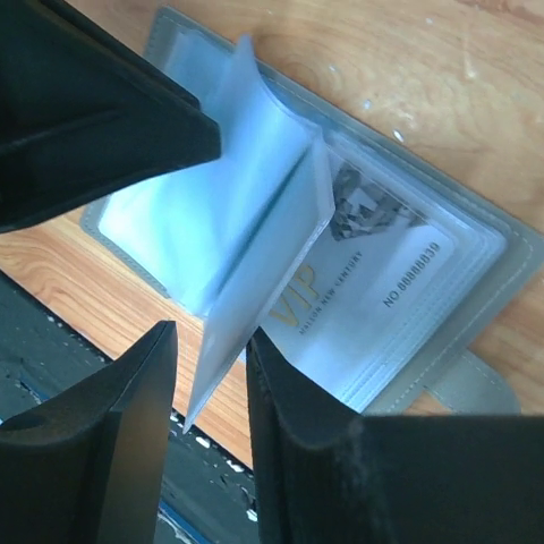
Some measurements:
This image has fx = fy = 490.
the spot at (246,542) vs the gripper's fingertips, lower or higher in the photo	lower
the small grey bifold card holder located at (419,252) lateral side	right
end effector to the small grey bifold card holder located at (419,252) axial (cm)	1.4
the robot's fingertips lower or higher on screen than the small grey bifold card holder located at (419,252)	lower
